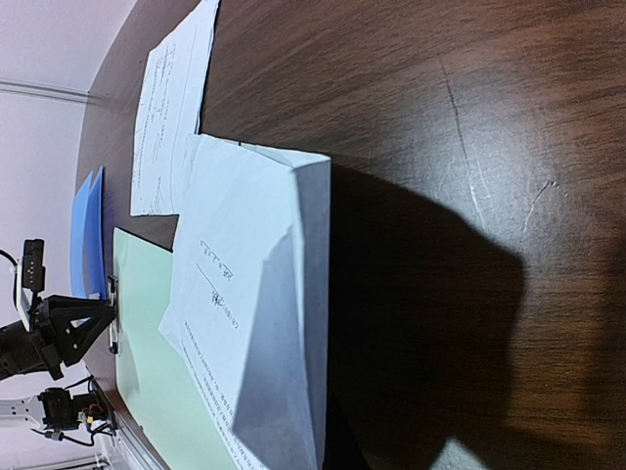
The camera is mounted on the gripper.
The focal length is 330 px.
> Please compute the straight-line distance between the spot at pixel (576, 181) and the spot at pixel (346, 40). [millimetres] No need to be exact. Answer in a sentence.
The spot at pixel (576, 181) and the spot at pixel (346, 40) sit about 106mm from each other.
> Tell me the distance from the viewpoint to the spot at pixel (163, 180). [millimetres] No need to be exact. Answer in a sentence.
The z-distance from the camera to the spot at pixel (163, 180) is 244mm.
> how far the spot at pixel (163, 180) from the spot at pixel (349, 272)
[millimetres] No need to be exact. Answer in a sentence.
The distance from the spot at pixel (163, 180) to the spot at pixel (349, 272) is 187mm.
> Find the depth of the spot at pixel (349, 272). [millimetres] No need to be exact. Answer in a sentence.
Measured from the camera, the spot at pixel (349, 272) is 125mm away.
